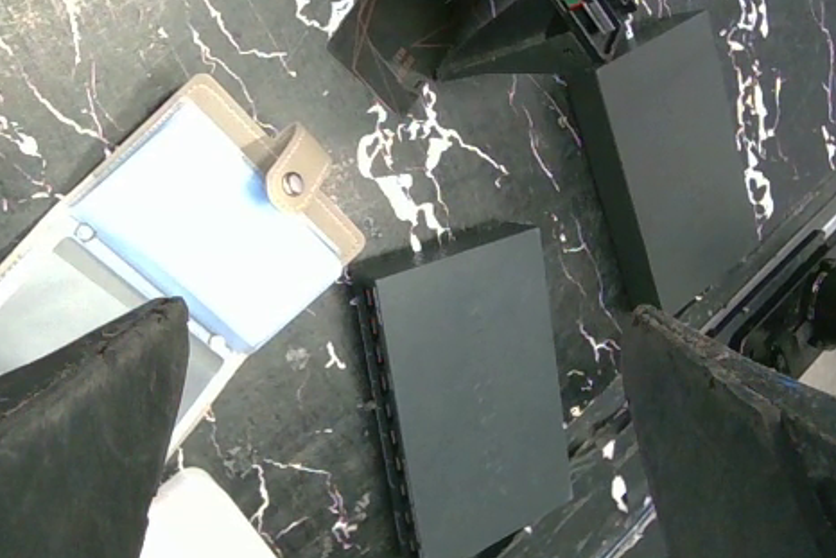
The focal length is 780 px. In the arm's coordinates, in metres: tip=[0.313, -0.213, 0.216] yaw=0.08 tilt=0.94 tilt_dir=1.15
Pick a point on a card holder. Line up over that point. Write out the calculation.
Card holder: pixel (201, 219)
Spot straight below the gripper: (148, 235)
Gap right in the picture: about 0.020 m
Gap up in the picture: about 0.005 m
Picture right, in the arm's axes = (cos(yaw), sin(yaw)) = (cos(0.08), sin(0.08)) = (0.997, 0.080)
Picture up, in the arm's axes = (-sin(yaw), cos(yaw)) = (-0.080, 0.997)
Move = gap right * picture right + gap up * picture up = 0.020 * (0.997, 0.080) + 0.005 * (-0.080, 0.997) = (0.020, 0.007) m
New position = tip + move = (0.313, -0.213) + (0.020, 0.007) = (0.333, -0.206) m
Distance to move = sqrt(0.020^2 + 0.007^2) = 0.021 m
Lined up before the move (within 0.02 m)? 0.021 >= 0.02, so no
